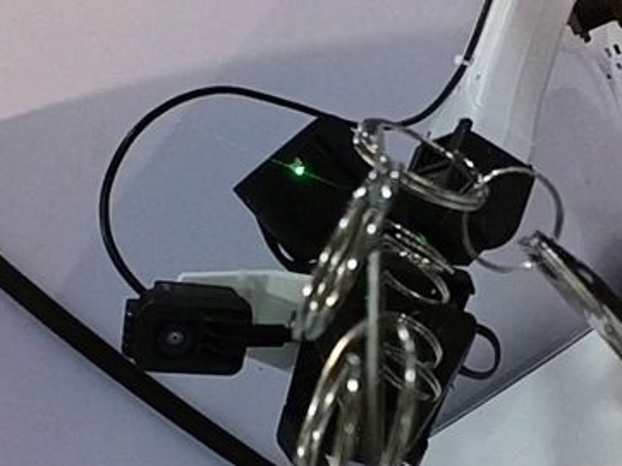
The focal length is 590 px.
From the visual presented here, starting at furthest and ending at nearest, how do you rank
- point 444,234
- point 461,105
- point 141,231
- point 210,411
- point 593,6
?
1. point 210,411
2. point 141,231
3. point 593,6
4. point 461,105
5. point 444,234

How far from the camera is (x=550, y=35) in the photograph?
0.355m

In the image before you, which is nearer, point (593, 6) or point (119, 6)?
point (593, 6)

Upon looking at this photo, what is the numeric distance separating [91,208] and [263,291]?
611mm

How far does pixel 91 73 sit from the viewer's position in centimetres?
70.6

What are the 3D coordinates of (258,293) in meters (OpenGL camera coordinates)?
(-0.023, -0.026, -0.257)

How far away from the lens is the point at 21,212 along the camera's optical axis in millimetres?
815

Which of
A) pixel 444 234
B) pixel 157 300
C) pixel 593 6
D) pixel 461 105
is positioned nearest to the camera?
pixel 157 300

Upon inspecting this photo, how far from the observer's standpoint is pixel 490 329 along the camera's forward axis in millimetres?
717

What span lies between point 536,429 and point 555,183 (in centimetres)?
29.8

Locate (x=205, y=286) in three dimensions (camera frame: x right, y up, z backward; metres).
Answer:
(-0.045, -0.022, -0.250)

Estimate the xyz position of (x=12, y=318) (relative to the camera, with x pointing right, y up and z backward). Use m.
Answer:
(-0.463, -0.121, -0.828)

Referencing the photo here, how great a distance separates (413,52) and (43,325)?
67.3cm

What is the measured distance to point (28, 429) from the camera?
28.61 inches

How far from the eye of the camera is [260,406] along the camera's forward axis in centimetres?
90.3

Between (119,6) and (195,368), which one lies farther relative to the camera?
(119,6)

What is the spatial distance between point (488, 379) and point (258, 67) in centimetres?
52.3

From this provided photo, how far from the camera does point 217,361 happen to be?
0.250 metres

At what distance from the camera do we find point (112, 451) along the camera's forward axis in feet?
2.614

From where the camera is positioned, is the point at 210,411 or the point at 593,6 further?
the point at 210,411

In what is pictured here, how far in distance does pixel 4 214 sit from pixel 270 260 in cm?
42.2

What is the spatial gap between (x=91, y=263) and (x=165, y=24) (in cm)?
36.8

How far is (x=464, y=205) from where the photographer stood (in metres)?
0.298
